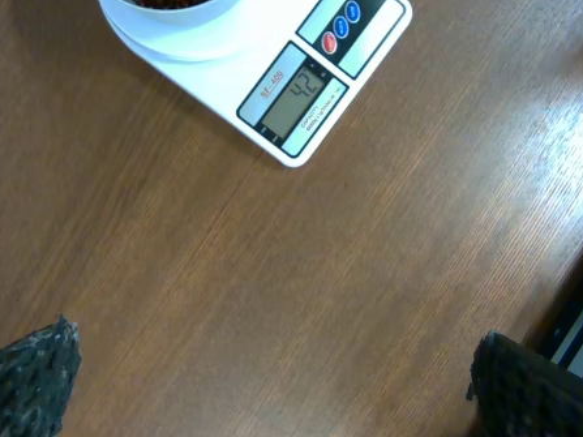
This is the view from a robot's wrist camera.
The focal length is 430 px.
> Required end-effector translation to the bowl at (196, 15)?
2.1 inches left; 2.4 inches up; 8.2 inches forward
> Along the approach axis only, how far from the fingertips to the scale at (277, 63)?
approximately 9.8 inches
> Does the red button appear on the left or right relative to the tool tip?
right
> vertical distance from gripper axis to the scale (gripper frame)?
1.1 inches up
